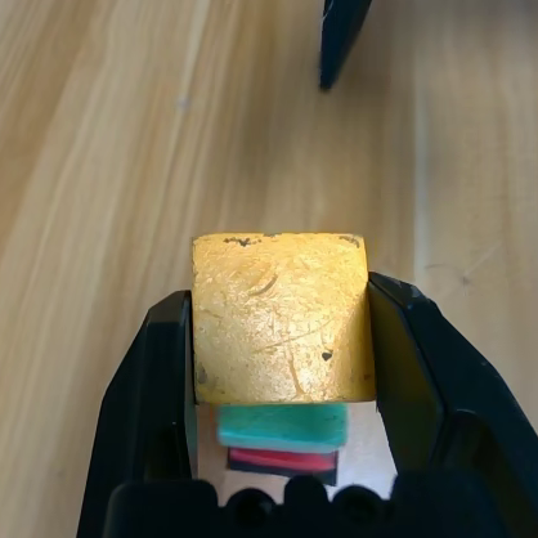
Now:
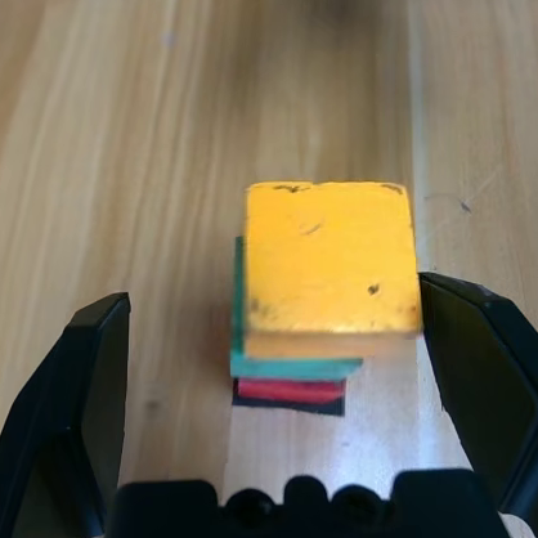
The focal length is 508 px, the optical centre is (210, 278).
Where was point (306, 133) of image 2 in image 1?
[312, 199]
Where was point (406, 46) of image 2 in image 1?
[411, 119]
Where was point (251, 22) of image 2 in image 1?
[264, 90]
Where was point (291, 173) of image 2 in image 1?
hidden
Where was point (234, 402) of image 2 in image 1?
[228, 466]
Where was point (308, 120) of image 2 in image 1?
[314, 187]
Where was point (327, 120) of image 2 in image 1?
[332, 188]
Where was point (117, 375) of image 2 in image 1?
on the gripper
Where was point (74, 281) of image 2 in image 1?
[80, 335]
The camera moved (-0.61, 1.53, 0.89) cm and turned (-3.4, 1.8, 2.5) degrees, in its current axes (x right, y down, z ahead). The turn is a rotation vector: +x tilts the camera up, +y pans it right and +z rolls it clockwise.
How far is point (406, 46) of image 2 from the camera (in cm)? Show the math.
Match in image 1: (411, 119)
Lens distortion: small
With the camera's turn undone = (411, 119) rotated by (3.4, -1.8, -2.5) degrees = (389, 79)
Disparity in y = 79 - 46 = 33 px
Pixels from centre = 79 - 278 = -199 px
Depth = (focal length × move down - pixels from centre × move ahead) / disparity = (508 × 1.53 - (-199) × 0.89) / 33 = (777.24 - (-177.11)) / 33 = 954.35 / 33 = 28.9 cm
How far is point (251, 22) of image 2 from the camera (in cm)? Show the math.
Match in image 1: (264, 90)
Lens distortion: small
With the camera's turn undone = (264, 90) rotated by (3.4, -1.8, -2.5) degrees = (240, 54)
Disparity in y = 54 - 22 = 32 px
Pixels from centre = 54 - 278 = -224 px
Depth = (focal length × move down - pixels from centre × move ahead) / disparity = (508 × 1.53 - (-224) × 0.89) / 32 = (777.24 - (-199.36)) / 32 = 976.6 / 32 = 30.5 cm
